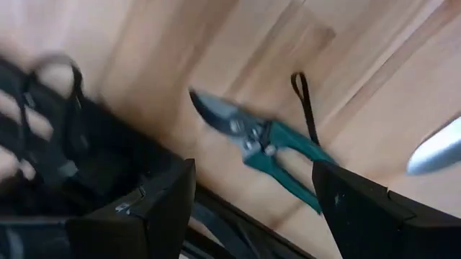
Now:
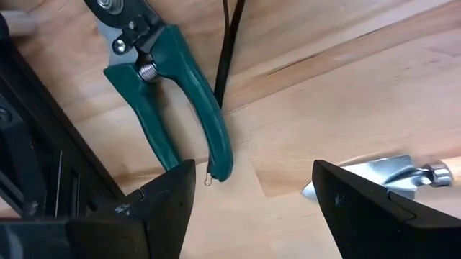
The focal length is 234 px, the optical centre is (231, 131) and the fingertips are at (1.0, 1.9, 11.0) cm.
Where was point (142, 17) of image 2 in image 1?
[257, 124]
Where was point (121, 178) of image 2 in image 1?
[275, 224]
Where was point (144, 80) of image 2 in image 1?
[269, 156]
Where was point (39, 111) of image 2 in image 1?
[217, 204]
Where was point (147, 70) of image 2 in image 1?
[270, 150]
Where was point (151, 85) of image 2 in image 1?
[273, 156]
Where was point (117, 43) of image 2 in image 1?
[246, 144]
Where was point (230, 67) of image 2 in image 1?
[314, 121]
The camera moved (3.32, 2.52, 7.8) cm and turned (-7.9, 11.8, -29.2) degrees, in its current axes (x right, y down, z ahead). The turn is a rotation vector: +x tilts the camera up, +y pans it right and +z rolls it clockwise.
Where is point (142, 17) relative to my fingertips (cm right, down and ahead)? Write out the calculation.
Same point in image 1: (257, 124)
Lens distortion: small
Corrected for the turn = (257, 124) rotated by (7.9, -11.8, 29.2) degrees = (219, 94)
Shift in x = 219 - 142 = 77 px
Pixels from centre = 219 - 231 = -12 px
Depth = (focal length * move right - pixels from centre * move ahead) / shift = (234 * 3.32 - (-12) * 7.8) / 77 = (776.88 - (-93.6)) / 77 = 870.48 / 77 = 11.3 cm
Right of the camera = (x - centre x) * depth / focal length = (142 - 231) * 11.3 / 234 = -4.3 cm
Down from the camera = (y - centre y) * depth / focal length = (17 - 131) * 11.3 / 234 = -5.5 cm
From the fingertips = (right, down, depth) - fingertips = (-4.3, -5.5, 11.3) - (1.0, 1.9, 11.0) = (-5.3, -7.4, 0.3) cm
Between the fingers? no
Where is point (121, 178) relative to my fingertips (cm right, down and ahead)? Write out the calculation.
Same point in image 1: (275, 224)
Lens distortion: small
Corrected for the turn = (275, 224) rotated by (7.9, -11.8, 29.2) degrees = (187, 187)
Shift in x = 187 - 121 = 66 px
Pixels from centre = 187 - 231 = -44 px
Depth = (focal length * move right - pixels from centre * move ahead) / shift = (234 * 3.32 - (-44) * 7.8) / 66 = (776.88 - (-343.2)) / 66 = 1120.08 / 66 = 17.0 cm
Right of the camera = (x - centre x) * depth / focal length = (121 - 231) * 17.0 / 234 = -8.0 cm
Down from the camera = (y - centre y) * depth / focal length = (178 - 131) * 17.0 / 234 = 3.4 cm
From the fingertips = (right, down, depth) - fingertips = (-8.0, 3.4, 17.0) - (1.0, 1.9, 11.0) = (-9.0, 1.5, 6.0) cm
Between the fingers? no
